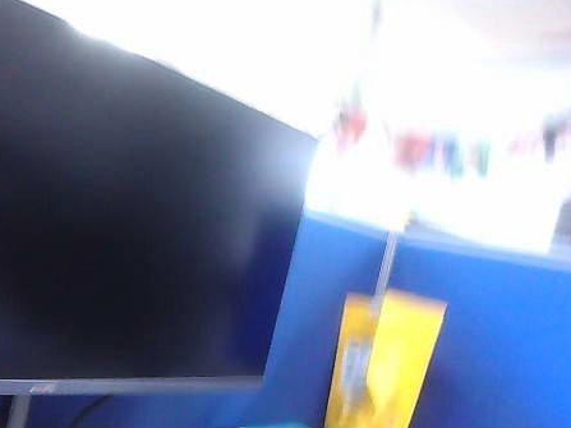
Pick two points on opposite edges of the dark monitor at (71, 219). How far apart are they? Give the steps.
True span ≈ 36.3 cm
Opposite edges: (71, 28), (71, 392)
Apparent span = 392 − 28 = 364 px
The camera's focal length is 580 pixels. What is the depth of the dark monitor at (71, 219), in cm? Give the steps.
Distance from the camera = focal length × true span / apparent span = 580 × 36.3 / 364 = 57.8 cm
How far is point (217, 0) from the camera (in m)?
2.255
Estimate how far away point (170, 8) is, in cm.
213.6
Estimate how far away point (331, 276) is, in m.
1.012
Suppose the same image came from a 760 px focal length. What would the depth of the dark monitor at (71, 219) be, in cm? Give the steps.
Distance from the camera = focal length × true span / apparent span = 760 × 36.3 / 364 = 75.8 cm
